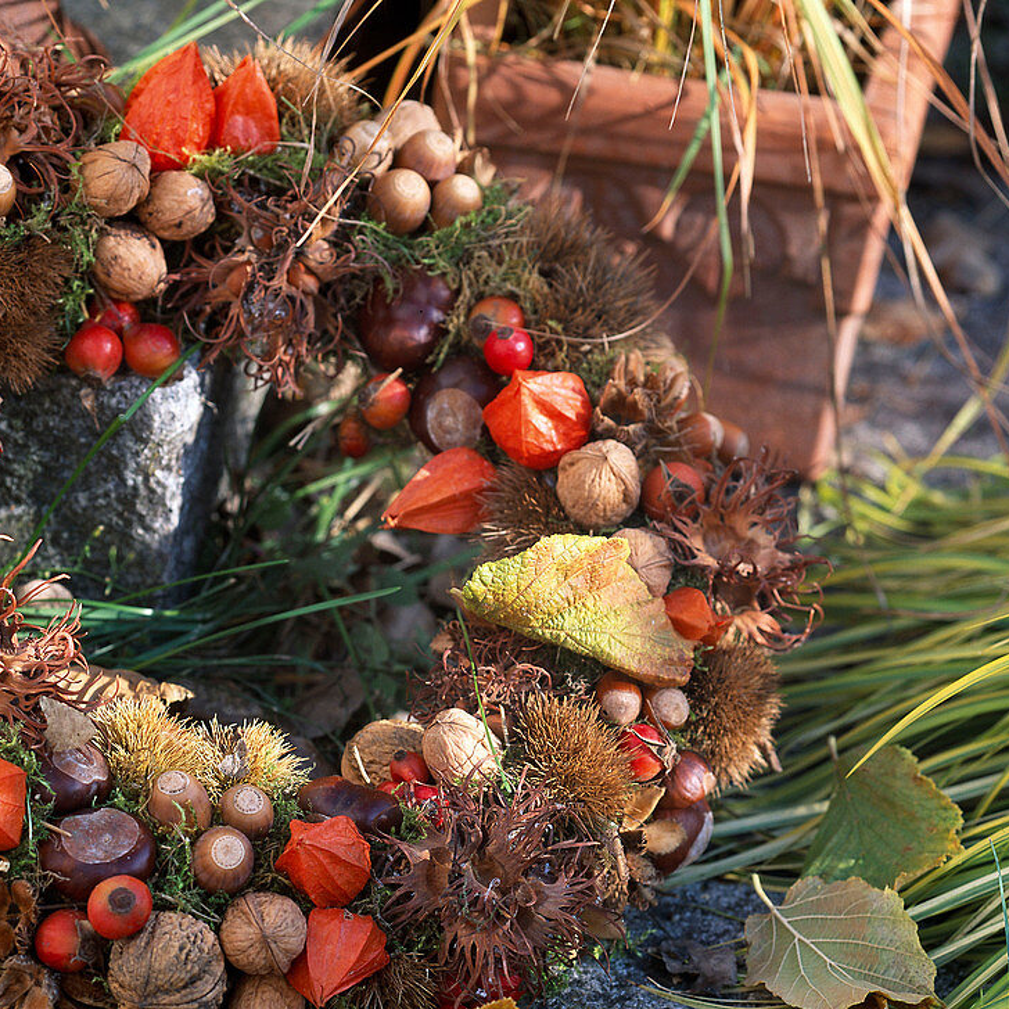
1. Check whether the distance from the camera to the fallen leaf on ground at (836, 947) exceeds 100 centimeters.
nope
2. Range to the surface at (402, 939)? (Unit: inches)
21.8 inches
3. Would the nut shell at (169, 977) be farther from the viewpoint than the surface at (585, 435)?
nope
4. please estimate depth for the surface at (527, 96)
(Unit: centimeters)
83.9 centimeters
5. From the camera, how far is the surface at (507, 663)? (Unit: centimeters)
61.1 centimeters
